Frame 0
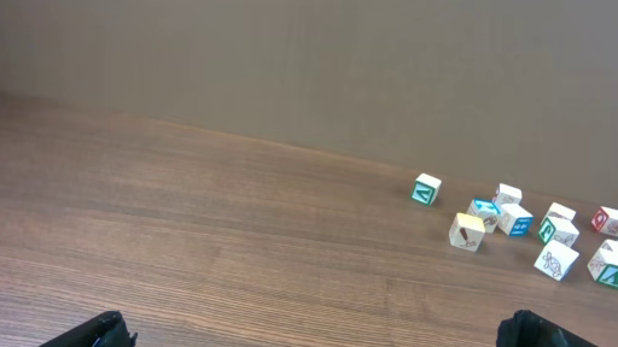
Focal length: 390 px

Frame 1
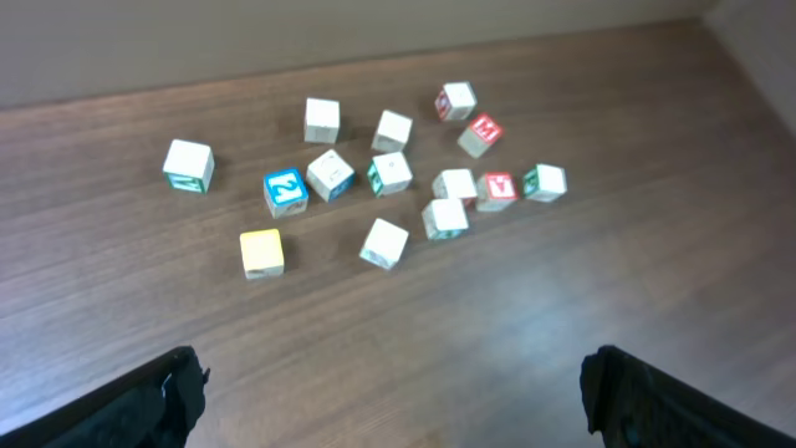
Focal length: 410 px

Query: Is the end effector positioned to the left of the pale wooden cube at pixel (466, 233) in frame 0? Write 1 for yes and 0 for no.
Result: 1
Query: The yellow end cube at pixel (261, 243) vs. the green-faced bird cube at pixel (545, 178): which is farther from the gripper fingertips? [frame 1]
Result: the green-faced bird cube
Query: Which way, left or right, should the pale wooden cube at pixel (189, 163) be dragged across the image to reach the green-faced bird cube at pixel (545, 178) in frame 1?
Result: right
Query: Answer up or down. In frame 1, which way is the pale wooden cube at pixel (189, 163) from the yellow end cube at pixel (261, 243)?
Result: up
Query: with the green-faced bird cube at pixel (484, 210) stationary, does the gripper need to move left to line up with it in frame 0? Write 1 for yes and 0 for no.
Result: 0
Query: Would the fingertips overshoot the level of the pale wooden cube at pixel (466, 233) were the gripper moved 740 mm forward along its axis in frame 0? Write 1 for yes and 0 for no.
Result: 1
